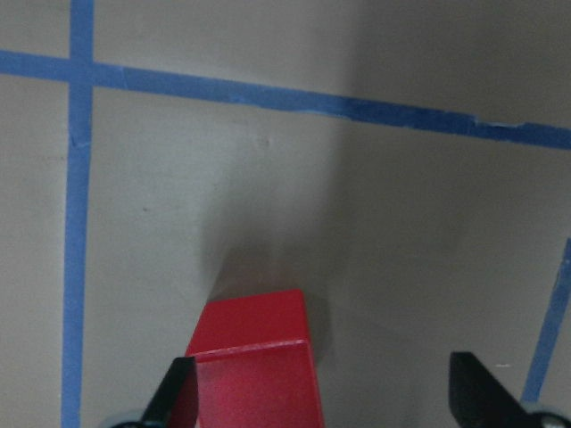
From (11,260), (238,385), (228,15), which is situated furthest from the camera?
(11,260)

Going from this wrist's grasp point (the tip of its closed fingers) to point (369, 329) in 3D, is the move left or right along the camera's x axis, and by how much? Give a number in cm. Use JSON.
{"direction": "right", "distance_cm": 2.9}

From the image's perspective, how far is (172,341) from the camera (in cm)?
20.9

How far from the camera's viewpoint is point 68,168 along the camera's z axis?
18.8 centimetres

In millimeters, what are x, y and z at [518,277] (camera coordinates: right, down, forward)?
(116, 31, 207)

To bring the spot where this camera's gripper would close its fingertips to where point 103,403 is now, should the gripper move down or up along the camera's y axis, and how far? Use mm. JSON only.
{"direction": "down", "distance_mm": 41}

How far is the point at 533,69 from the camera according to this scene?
184mm

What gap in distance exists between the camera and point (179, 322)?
0.678 ft

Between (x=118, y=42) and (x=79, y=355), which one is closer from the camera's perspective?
(x=118, y=42)

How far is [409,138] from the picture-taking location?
189 millimetres

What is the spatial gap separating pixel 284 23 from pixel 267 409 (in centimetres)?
15.7

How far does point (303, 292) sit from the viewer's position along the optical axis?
8.08 inches

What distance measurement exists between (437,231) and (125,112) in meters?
0.154

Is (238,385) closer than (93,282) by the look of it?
Yes

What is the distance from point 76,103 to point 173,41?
51 millimetres

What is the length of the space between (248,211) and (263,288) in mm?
39

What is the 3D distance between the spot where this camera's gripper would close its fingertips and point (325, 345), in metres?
0.053

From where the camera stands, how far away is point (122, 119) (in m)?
0.184

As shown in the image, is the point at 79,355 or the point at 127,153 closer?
the point at 127,153

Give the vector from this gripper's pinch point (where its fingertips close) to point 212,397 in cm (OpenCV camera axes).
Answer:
(-4.0, 1.0, -0.6)

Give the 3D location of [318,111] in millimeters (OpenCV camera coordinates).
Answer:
(14, -47, 185)

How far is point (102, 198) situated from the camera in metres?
0.192

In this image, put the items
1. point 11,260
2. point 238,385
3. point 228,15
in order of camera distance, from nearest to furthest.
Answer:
point 238,385, point 228,15, point 11,260

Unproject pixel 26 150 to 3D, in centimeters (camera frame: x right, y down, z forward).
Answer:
(-11.8, -2.9, 18.6)

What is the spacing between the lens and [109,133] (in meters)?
0.185

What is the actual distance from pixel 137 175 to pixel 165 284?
0.055 meters

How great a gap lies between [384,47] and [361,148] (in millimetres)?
44
